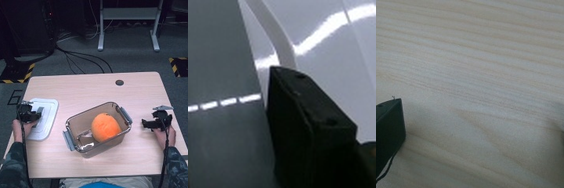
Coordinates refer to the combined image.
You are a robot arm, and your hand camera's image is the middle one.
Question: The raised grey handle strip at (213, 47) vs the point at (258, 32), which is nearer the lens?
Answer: the raised grey handle strip at (213, 47)

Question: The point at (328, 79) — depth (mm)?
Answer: about 132 mm

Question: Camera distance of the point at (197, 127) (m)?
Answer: about 0.091 m

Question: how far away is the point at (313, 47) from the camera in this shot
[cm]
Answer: about 13.5 cm

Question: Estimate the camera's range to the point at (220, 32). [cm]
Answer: about 10.6 cm

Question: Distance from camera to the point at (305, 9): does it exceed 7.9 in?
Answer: nope

